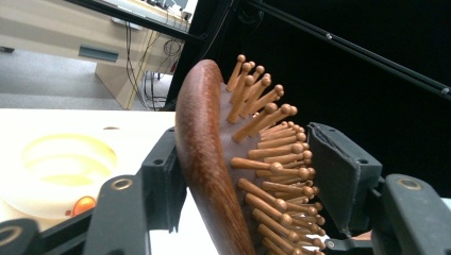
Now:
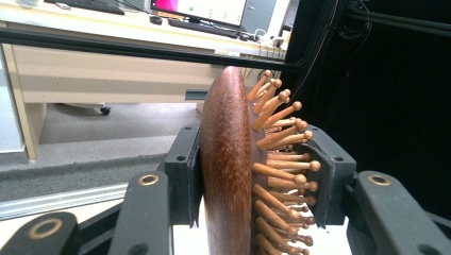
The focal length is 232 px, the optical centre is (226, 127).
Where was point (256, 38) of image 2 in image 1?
[165, 7]
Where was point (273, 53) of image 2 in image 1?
[181, 25]
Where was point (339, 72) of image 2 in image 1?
[236, 52]
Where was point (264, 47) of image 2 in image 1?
[171, 16]
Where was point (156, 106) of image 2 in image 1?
[42, 63]
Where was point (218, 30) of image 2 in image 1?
out of view
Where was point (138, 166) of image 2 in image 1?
hidden
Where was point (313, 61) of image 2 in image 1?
[214, 36]
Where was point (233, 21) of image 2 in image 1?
out of view
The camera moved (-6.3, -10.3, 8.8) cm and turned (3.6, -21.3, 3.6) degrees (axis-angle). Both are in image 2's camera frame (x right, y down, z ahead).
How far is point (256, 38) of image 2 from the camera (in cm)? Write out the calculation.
Match in image 1: (165, 7)
Lens distortion: small
Corrected for the turn = (165, 7) rotated by (-3.6, 21.3, -3.6) degrees = (247, 30)
Parallax in x = 247 − 256 = -9 px, too small to triangulate
Depth ≈ 156.4 cm
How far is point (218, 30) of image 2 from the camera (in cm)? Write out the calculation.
Match in image 1: out of view, so can't triangulate
Depth ≈ 145.2 cm
